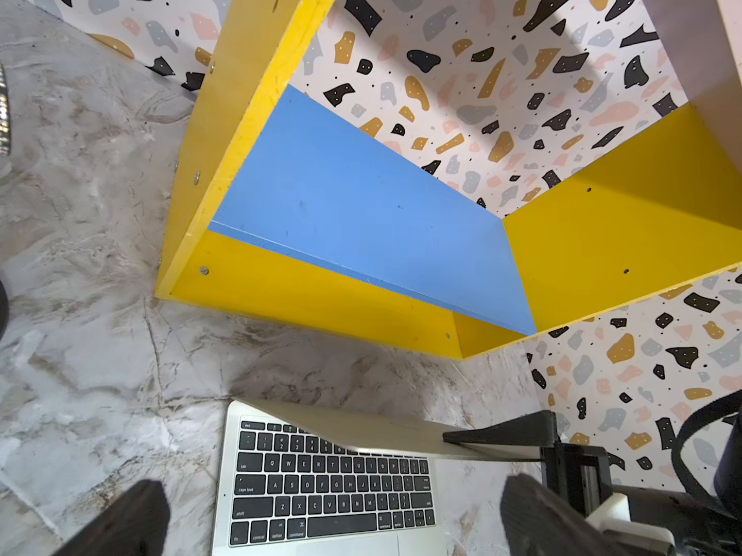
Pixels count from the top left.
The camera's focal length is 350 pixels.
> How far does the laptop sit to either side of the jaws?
Left 9 millimeters.
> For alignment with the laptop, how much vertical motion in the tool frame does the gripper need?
Down 266 millimeters.
